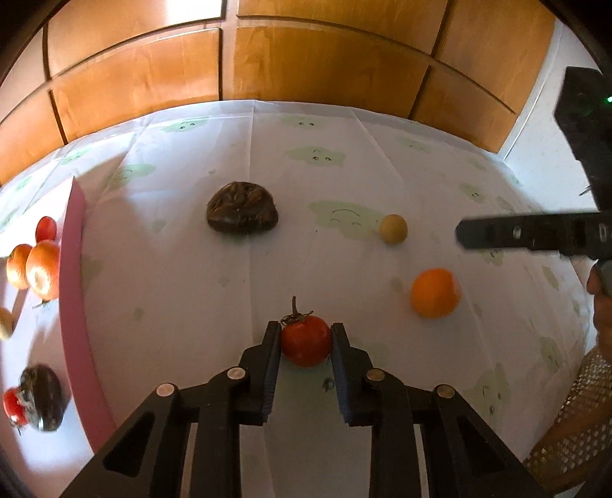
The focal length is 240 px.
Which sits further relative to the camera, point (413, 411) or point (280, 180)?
point (280, 180)

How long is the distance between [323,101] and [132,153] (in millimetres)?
332

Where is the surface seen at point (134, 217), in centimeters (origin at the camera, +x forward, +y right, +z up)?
(15.4, -14.0, 4.1)

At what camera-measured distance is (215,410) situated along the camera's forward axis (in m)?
0.054

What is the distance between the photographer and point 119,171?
0.184 metres

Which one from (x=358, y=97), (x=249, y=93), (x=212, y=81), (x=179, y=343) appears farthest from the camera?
(x=358, y=97)

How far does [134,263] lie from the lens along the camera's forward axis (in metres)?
0.133

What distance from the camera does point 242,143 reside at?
231mm

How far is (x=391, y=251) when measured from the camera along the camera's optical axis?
0.176m

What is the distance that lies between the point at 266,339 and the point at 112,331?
0.334ft

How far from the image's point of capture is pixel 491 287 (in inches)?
6.92

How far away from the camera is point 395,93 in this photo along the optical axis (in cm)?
34.6

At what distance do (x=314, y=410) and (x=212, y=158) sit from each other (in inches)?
9.21

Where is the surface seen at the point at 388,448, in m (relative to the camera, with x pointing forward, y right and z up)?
(0.041, 0.020, -0.043)

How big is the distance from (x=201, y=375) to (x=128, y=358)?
0.157ft

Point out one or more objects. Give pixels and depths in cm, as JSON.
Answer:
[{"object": "cloth", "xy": [344, 172], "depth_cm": 22.6}, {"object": "tomato", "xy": [306, 340], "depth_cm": 10.4}]

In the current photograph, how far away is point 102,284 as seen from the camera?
0.119 metres

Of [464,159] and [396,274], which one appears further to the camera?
[464,159]
